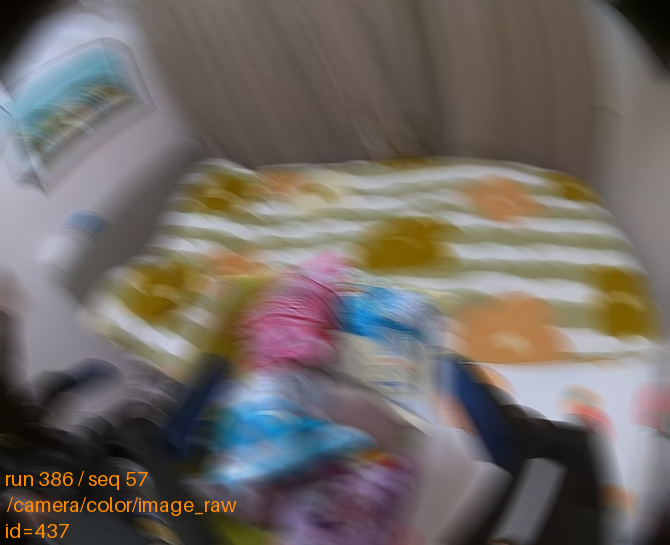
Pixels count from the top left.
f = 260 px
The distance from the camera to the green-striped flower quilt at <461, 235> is 0.667 metres.
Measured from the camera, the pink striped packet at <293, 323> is 0.210 metres away.
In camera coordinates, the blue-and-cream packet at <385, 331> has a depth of 0.194 metres.
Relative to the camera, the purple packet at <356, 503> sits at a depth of 0.135 metres.
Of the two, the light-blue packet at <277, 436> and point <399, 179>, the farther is point <399, 179>.
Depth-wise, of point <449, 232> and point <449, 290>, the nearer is point <449, 290>.
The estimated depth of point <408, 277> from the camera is 0.628 metres.
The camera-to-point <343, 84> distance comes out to 0.840 metres.
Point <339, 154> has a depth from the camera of 1.194 metres.
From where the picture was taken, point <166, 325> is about 0.712 metres away.
